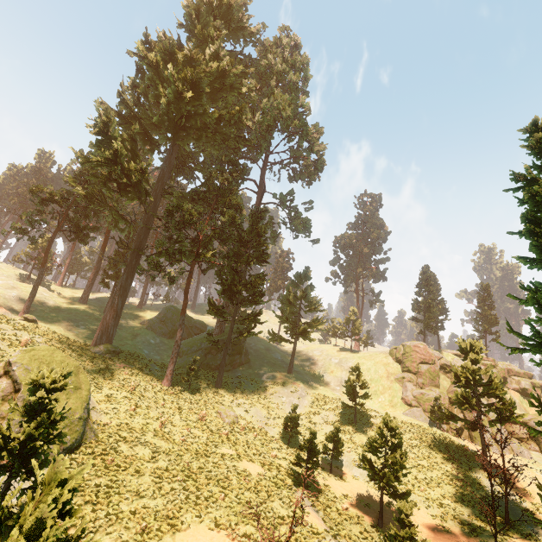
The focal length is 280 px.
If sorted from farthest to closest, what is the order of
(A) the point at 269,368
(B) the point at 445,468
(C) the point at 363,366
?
1. (C) the point at 363,366
2. (A) the point at 269,368
3. (B) the point at 445,468

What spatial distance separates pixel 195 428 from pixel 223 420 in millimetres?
3560

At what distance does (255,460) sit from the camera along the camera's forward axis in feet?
62.6

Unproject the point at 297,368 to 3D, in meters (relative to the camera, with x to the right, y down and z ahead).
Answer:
(4.35, 16.23, 45.48)

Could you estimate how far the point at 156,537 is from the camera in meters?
11.6

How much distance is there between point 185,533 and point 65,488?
13.1m

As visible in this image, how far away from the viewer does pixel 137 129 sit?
33067 millimetres

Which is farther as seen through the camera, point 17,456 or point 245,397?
point 245,397

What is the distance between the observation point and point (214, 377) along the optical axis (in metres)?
35.1

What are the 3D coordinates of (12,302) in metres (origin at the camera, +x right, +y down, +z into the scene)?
(-32.70, 4.02, 35.11)

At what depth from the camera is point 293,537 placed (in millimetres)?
13159

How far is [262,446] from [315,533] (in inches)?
353

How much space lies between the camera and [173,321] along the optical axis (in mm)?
44917

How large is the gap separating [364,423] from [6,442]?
30770mm

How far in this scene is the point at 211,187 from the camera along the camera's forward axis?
3610 cm

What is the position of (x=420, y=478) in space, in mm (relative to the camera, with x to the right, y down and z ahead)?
(12173, 16896, 22256)

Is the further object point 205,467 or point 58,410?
point 205,467

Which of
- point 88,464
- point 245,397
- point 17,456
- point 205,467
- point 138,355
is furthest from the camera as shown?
point 138,355

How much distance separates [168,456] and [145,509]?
4.15m

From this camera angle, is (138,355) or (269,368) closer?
(138,355)

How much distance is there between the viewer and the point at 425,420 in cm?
3511

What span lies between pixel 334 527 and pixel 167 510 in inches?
361

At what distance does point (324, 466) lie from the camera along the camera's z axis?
23088 mm
